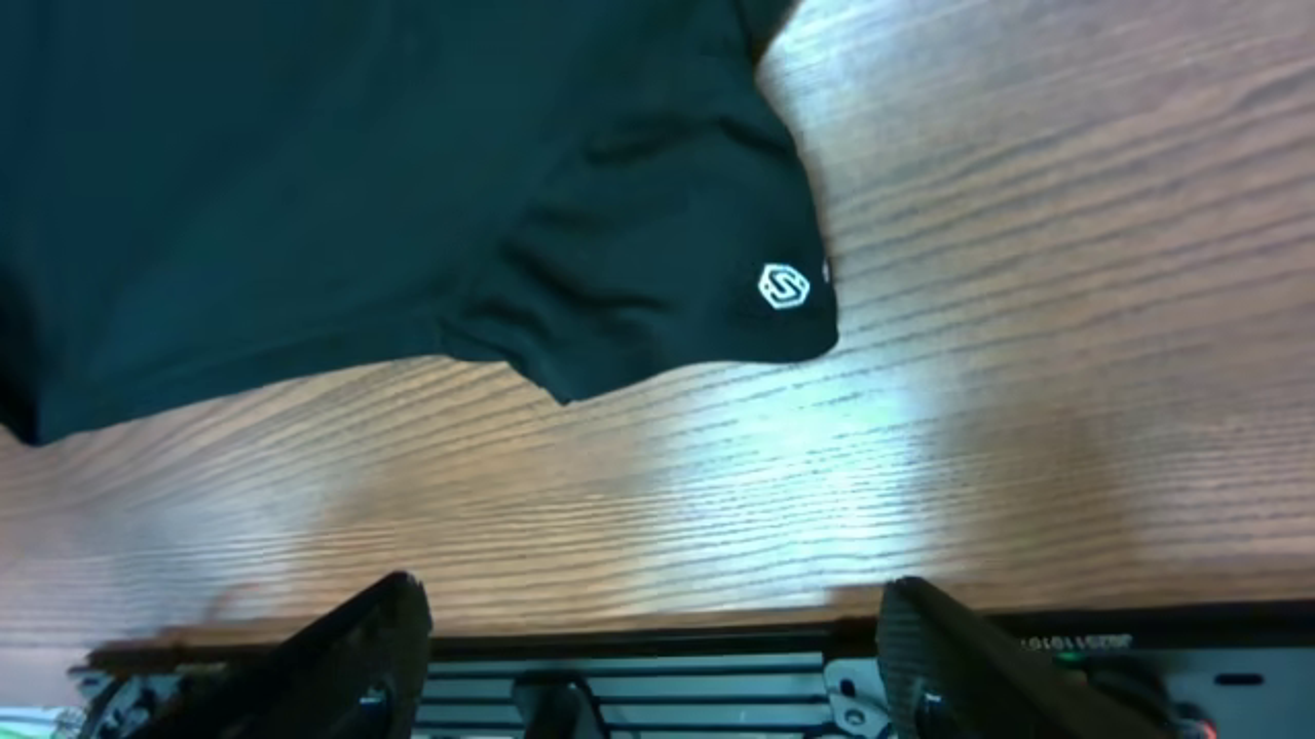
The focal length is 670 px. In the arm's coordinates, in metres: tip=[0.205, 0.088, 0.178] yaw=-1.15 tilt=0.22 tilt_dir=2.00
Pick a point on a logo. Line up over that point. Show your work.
Logo: pixel (783, 286)
Spot straight below the gripper: (756, 272)
Error right in the image ≈ 0.010 m
Error up in the image ≈ -0.004 m
Image right, in the arm's axes = (cos(yaw), sin(yaw)) = (cos(-1.15), sin(-1.15)) = (0.408, -0.913)
Image up, in the arm's axes = (-sin(yaw), cos(yaw)) = (0.913, 0.408)
Move = error right × image right + error up × image up = 0.010 × (0.408, -0.913) + (-0.004) × (0.913, 0.408) = (0.000, -0.011) m
Target = tip + move = (0.205, 0.088) + (0.000, -0.011) = (0.205, 0.077) m
Distance to move = √(0.000² + (-0.011)²) = 0.011 m
Lined up before moving (within 0.02 m)? 0.011 < 0.02, so yes
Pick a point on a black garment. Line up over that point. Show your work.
Black garment: pixel (331, 183)
Spot straight below the gripper: (756, 272)
Error right in the image ≈ -0.187 m
Error up in the image ≈ 0.022 m
Image right, in the arm's axes = (cos(yaw), sin(yaw)) = (cos(-1.15), sin(-1.15)) = (0.408, -0.913)
Image up, in the arm's axes = (-sin(yaw), cos(yaw)) = (0.913, 0.408)
Move = error right × image right + error up × image up = -0.187 × (0.408, -0.913) + 0.022 × (0.913, 0.408) = (-0.056, 0.180) m
Target = tip + move = (0.205, 0.088) + (-0.056, 0.180) = (0.149, 0.268) m
Distance to move = √((-0.056)² + 0.180²) = 0.189 m
Lined up before moving (within 0.02 m)? 0.189 ≥ 0.02, so no
